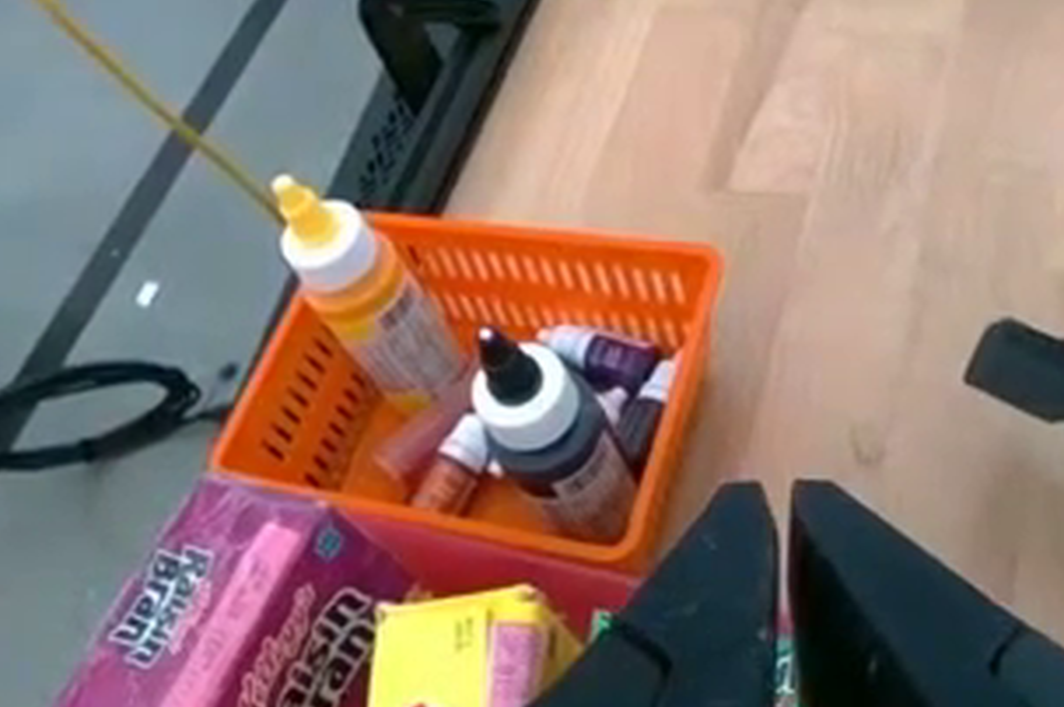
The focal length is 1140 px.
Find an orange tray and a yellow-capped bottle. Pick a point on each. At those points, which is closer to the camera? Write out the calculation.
Orange tray: at (519, 278), depth: about 40.8 cm
Yellow-capped bottle: at (362, 292), depth: about 36.6 cm
Compare the depths: 36.6 < 40.8
Closer: yellow-capped bottle
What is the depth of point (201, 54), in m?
1.974
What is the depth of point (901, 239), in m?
0.427
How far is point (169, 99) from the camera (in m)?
1.927
